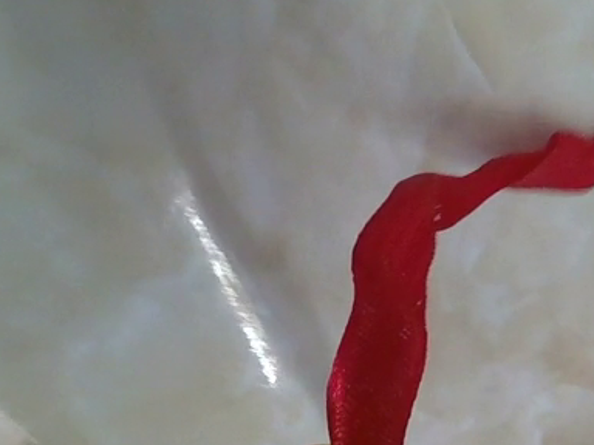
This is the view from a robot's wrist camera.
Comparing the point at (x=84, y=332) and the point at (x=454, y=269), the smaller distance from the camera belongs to the point at (x=84, y=332).
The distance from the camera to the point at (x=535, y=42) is 14.9 cm.
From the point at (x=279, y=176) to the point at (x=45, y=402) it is 8.3 cm.
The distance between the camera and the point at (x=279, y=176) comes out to 14.7 cm.
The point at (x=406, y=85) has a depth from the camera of 14.5 cm.
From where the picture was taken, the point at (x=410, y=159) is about 15.4 cm away.
